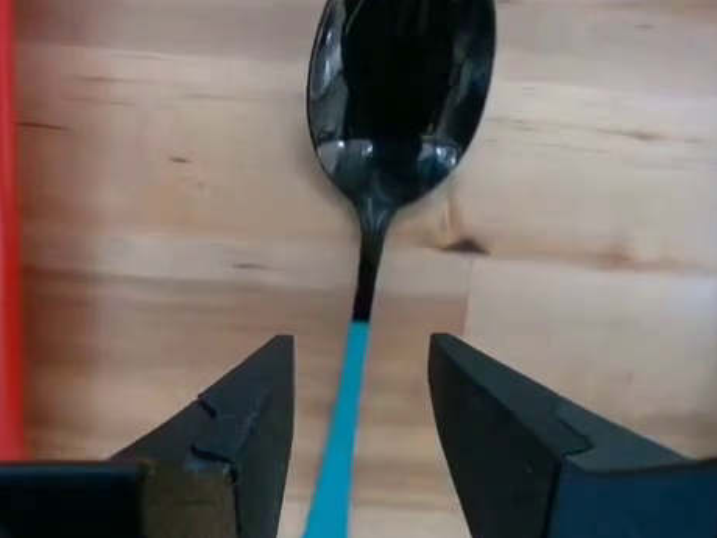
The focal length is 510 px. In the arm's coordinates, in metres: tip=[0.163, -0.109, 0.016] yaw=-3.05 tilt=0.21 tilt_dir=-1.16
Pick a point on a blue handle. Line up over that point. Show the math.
Blue handle: at (326, 509)
Spot straight below the gripper: (365, 318)
Offset right in the image ≈ -0.011 m
Offset up in the image ≈ -0.060 m
Image right, in the arm's axes = (cos(yaw), sin(yaw)) = (cos(-3.05), sin(-3.05)) = (-0.996, -0.091)
Image up, in the arm's axes = (-sin(yaw), cos(yaw)) = (0.091, -0.996)
Move = offset right × image right + offset up × image up = -0.011 × (-0.996, -0.091) + (-0.060) × (0.091, -0.996) = (0.005, 0.061) m
Goal = tip + move = (0.163, -0.109) + (0.005, 0.061) = (0.168, -0.048) m
Distance to move = √(0.005² + 0.061²) = 0.061 m
Lined up already (within 0.02 m)? 0.061 ≥ 0.02, so no
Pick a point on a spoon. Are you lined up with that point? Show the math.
Spoon: at (401, 58)
Spot straight below the gripper: (365, 318)
Offset right in the image ≈ 0.007 m
Offset up in the image ≈ 0.064 m
Image right, in the arm's axes = (cos(yaw), sin(yaw)) = (cos(-3.05), sin(-3.05)) = (-0.996, -0.091)
Image up, in the arm's axes = (-sin(yaw), cos(yaw)) = (0.091, -0.996)
Move = offset right × image right + offset up × image up = 0.007 × (-0.996, -0.091) + 0.064 × (0.091, -0.996) = (-0.001, -0.064) m
Goal = tip + move = (0.163, -0.109) + (-0.001, -0.064) = (0.162, -0.173) m
Distance to move = √((-0.001)² + (-0.064)²) = 0.064 m
Lined up (within 0.02 m)? 0.064 ≥ 0.02, so no
